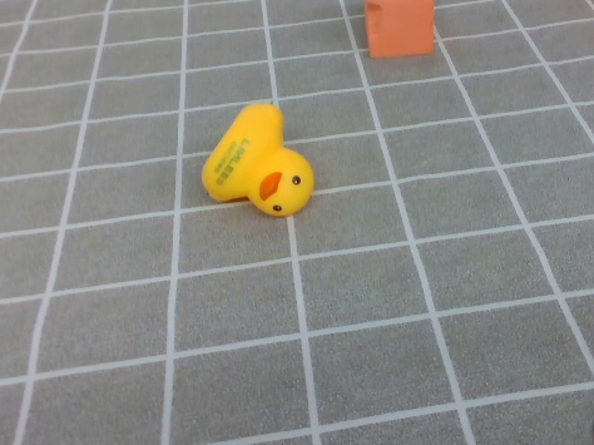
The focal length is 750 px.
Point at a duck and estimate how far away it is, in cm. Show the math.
Pixel: (250, 166)
Edge pixels: (222, 137), (310, 196)
Apparent size = sqrt((310 - 222)^2 + (196 - 137)^2) = 106 px
Actual size ≈ 4.5 cm
Depth = focal length * actual size / apparent size = 750 * 4.5 / 106 = 31.8 cm
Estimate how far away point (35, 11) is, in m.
0.50
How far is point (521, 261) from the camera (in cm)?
30.7
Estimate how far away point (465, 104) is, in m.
0.39
